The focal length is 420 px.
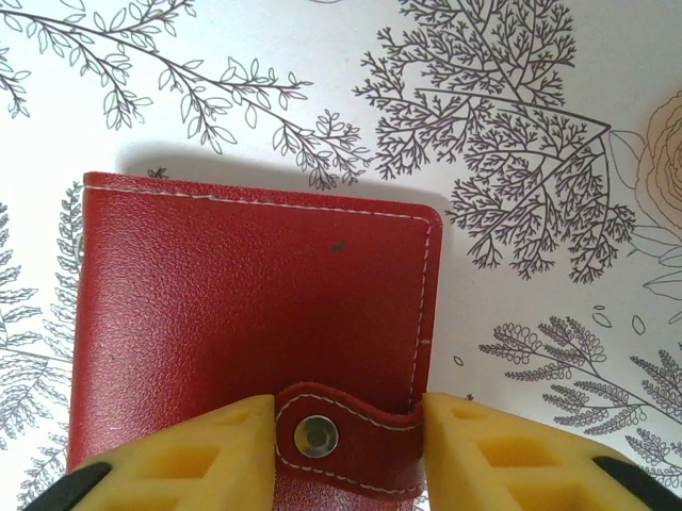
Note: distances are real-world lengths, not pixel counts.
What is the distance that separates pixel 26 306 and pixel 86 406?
0.102 feet

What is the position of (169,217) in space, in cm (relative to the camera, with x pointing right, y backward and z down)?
(-3.6, -8.7, -0.8)

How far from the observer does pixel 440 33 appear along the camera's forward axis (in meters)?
0.099

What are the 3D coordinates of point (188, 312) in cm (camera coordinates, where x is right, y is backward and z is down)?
(-3.3, -8.9, 1.2)

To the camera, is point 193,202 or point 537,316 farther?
point 537,316

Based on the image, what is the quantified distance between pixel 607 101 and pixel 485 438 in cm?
8.8

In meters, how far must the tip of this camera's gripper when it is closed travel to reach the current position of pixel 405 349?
0.019

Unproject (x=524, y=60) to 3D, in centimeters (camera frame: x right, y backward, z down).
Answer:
(4.4, -10.1, -4.8)

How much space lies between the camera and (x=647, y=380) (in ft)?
0.362

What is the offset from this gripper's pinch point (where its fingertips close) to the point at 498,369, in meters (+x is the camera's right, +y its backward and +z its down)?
(0.039, -0.014, -0.006)

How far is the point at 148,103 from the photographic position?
0.318 ft

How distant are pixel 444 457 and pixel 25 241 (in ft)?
0.344

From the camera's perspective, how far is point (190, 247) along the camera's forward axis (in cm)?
8.7

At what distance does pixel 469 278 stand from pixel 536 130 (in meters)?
0.040

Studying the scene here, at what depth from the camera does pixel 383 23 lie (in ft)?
0.323

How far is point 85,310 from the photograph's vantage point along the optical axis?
88mm

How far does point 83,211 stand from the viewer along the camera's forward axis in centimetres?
8.9

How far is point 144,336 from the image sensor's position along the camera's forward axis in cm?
8.9

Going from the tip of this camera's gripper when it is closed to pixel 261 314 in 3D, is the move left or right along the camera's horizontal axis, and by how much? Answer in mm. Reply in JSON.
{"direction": "left", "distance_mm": 19}

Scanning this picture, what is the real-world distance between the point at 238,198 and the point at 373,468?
0.211ft

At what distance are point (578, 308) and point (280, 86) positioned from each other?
0.307 ft

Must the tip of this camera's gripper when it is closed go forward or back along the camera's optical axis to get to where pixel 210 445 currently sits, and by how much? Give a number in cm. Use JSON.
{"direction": "back", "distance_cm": 2.3}

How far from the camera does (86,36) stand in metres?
0.095
